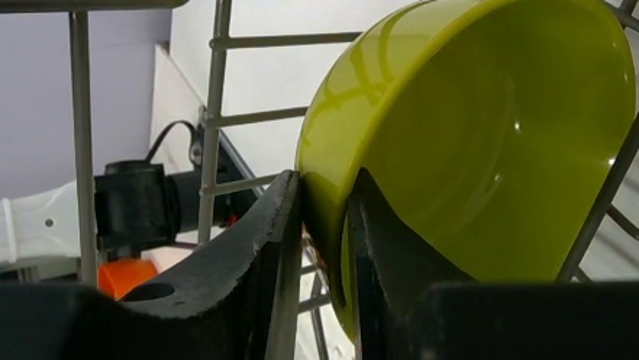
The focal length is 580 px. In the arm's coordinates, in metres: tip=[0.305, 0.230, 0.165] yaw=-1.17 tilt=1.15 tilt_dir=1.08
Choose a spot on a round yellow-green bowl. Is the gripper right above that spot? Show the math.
Round yellow-green bowl: pixel (483, 103)
Where the gripper would land: (535, 145)
Offset right in the picture ≈ -0.010 m
Offset up in the picture ≈ 0.015 m
Picture right, in the arm's axes = (cos(yaw), sin(yaw)) = (cos(-1.17), sin(-1.17)) = (0.390, -0.921)
Picture up, in the arm's axes = (-sin(yaw), cos(yaw)) = (0.921, 0.390)
Move = offset right * picture right + offset up * picture up = -0.010 * (0.390, -0.921) + 0.015 * (0.921, 0.390) = (0.010, 0.015) m
New position = tip + move = (0.305, 0.230) + (0.010, 0.015) = (0.315, 0.245) m
Length of the move = sqrt(0.010^2 + 0.015^2) = 0.018 m
Lined up (within 0.02 m)? 0.018 < 0.02, so yes
